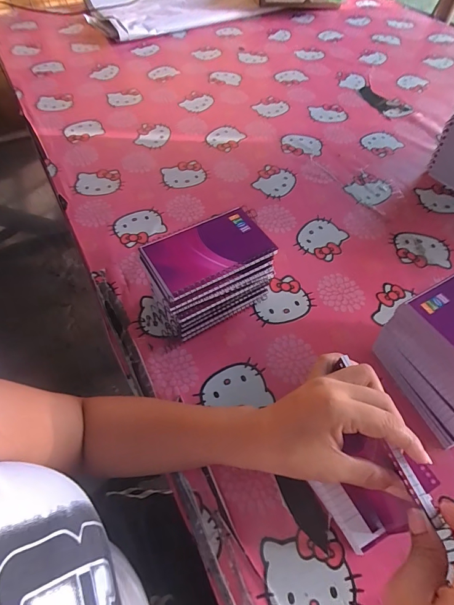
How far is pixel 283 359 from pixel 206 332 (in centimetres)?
10.4

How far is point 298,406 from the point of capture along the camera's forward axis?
10.38 inches

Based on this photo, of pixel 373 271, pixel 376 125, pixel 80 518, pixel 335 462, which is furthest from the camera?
pixel 376 125

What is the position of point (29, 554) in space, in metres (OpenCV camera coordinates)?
(-0.105, 0.134, 0.189)

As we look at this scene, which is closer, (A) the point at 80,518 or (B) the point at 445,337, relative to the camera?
(A) the point at 80,518

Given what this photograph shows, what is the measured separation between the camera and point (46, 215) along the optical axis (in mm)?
1661

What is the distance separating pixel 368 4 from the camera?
114.3cm

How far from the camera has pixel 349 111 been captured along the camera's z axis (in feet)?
2.561

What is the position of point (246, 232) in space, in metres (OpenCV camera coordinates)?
(0.022, -0.080, 0.410)

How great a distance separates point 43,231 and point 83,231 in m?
1.338

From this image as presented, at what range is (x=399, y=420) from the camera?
0.833 feet

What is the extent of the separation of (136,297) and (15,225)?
1.476 metres

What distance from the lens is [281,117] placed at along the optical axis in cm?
77.1

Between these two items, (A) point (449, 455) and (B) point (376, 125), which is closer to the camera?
(A) point (449, 455)

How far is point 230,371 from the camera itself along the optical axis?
0.434 m

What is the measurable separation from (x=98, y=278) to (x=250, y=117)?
1.652 feet

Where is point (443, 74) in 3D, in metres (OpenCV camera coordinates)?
(0.536, -0.566, 0.882)

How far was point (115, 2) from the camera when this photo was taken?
3.349 feet

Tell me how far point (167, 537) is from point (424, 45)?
131.2cm

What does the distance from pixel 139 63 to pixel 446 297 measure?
93.1 cm

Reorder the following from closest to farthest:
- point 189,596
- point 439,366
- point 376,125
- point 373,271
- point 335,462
point 335,462 < point 439,366 < point 189,596 < point 373,271 < point 376,125

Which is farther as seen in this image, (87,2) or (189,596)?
(87,2)

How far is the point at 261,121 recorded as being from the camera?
30.01 inches
